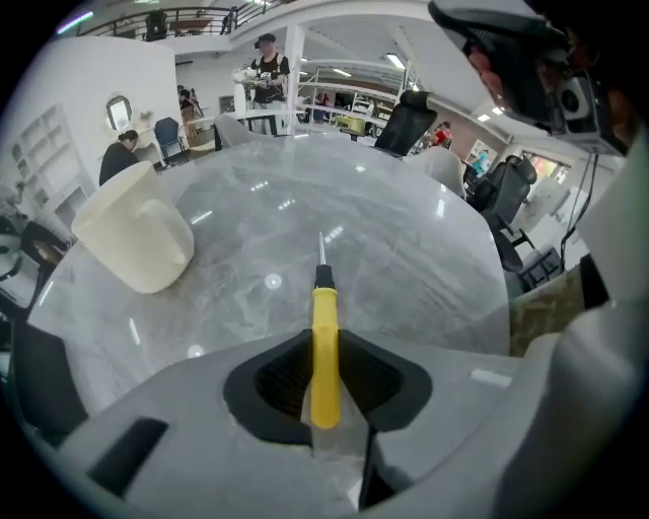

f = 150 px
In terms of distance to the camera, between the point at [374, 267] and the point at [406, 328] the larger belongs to the point at [374, 267].
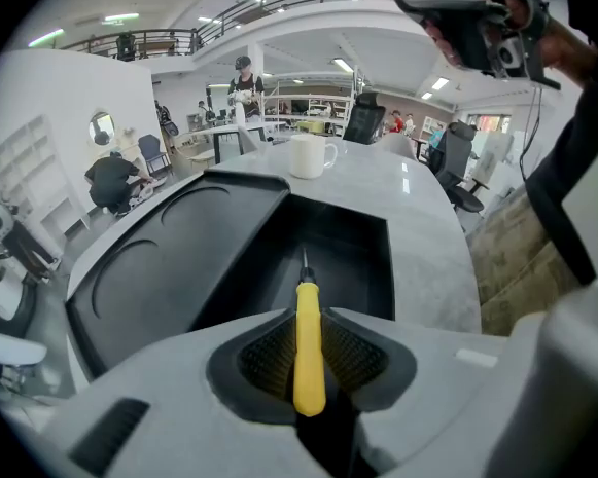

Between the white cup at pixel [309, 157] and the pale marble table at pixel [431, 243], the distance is 12.3 inches.
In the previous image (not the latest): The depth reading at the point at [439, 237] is 8.7 inches.
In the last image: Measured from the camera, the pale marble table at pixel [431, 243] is 9.2 inches away.
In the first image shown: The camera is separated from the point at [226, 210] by 7.2 inches.
